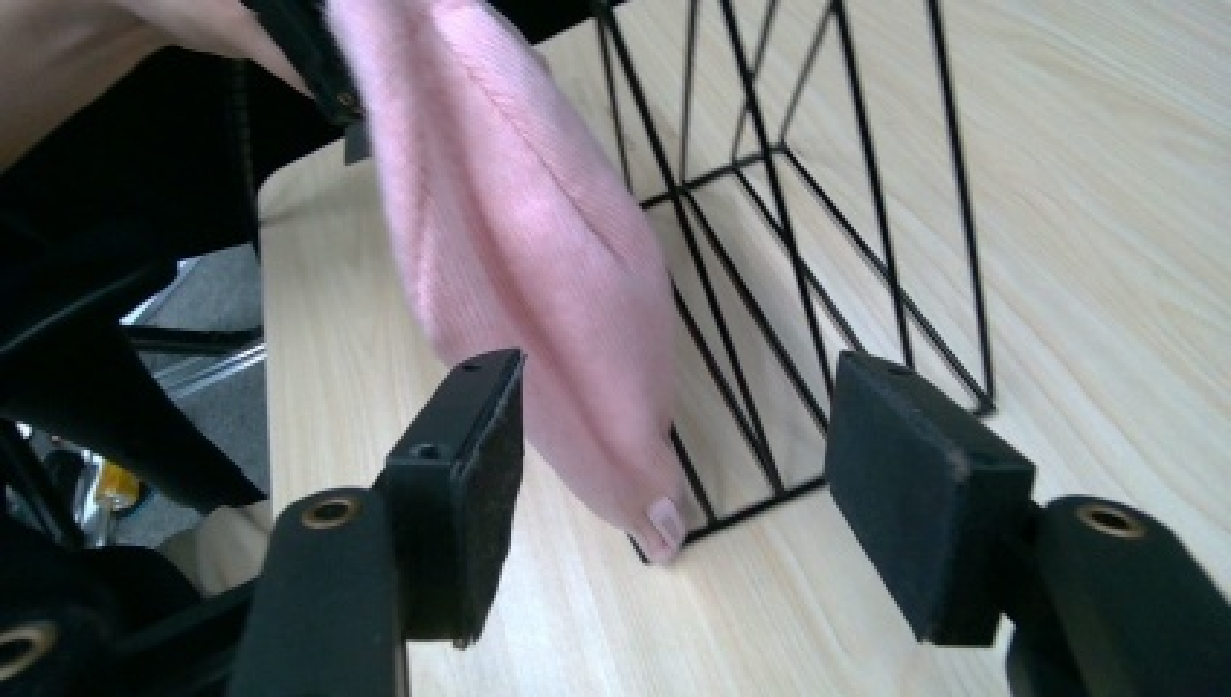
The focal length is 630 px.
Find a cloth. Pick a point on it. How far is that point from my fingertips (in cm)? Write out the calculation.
Where the fingertips would meet: at (664, 385), depth: about 11.2 cm
Cloth: at (532, 265), depth: about 16.7 cm
Ahead = object depth - fingertip depth = 16.7 - 11.2 = 5.5 cm
Right of the fingertips: about -3.0 cm
Down from the fingertips: about -2.8 cm
Straight-line distance = sqrt(ahead^2 + right^2 + down^2) = sqrt(5.5^2 + (-3.0)^2 + (-2.8)^2) = 6.9 cm
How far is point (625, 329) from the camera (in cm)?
18.0
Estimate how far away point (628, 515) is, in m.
0.223
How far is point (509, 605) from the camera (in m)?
0.271
